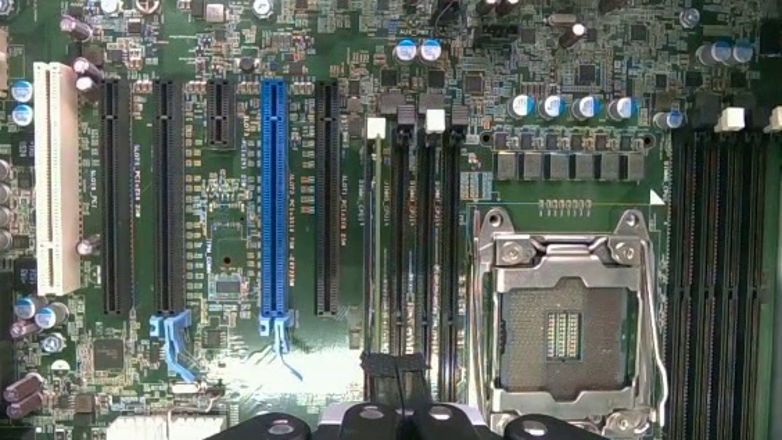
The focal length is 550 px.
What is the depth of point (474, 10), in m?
0.216
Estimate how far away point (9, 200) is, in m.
0.212
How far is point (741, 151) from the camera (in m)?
0.219
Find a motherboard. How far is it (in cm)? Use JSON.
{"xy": [332, 171], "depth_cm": 21.3}
